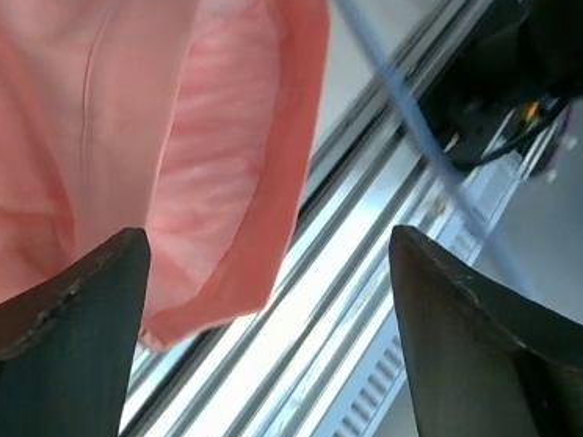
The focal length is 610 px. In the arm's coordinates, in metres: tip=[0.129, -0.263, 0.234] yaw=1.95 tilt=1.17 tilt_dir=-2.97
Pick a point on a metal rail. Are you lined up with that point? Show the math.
Metal rail: pixel (286, 332)
Going straight down, the gripper lands at: (90, 283)
Error right in the picture ≈ 0.127 m
Error up in the picture ≈ -0.029 m
Picture right, in the arm's axes = (cos(yaw), sin(yaw)) = (cos(1.95), sin(1.95)) = (-0.370, 0.929)
Picture up, in the arm's axes = (-sin(yaw), cos(yaw)) = (-0.929, -0.370)
Move = error right × picture right + error up × picture up = 0.127 × (-0.370, 0.929) + (-0.029) × (-0.929, -0.370) = (-0.020, 0.129) m
New position = tip + move = (0.129, -0.263) + (-0.020, 0.129) = (0.109, -0.134) m
Length of the move = √((-0.020)² + 0.129²) = 0.131 m
Lined up (within 0.02 m)? 0.131 ≥ 0.02, so no
